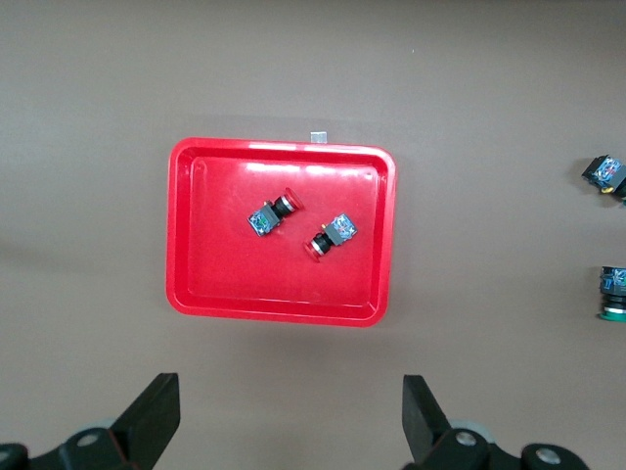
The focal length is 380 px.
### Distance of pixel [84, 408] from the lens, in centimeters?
The range from the camera to pixel [84, 408] is 62.6 cm.

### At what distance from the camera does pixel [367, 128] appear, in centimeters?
The camera is separated from pixel [367, 128] by 56.6 cm.

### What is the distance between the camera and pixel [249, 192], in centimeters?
Pixel [249, 192] appears at a camera distance of 58.2 cm.

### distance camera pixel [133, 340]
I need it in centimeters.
The distance between the lens and pixel [133, 340] is 61.2 cm.

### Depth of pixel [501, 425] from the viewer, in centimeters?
The camera sees pixel [501, 425] at a depth of 58.9 cm.

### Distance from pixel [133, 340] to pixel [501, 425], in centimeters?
The distance separating pixel [501, 425] and pixel [133, 340] is roughly 60.1 cm.

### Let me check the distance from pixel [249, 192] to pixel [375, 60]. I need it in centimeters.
In the real scene, pixel [249, 192] and pixel [375, 60] are separated by 27.1 cm, point to point.

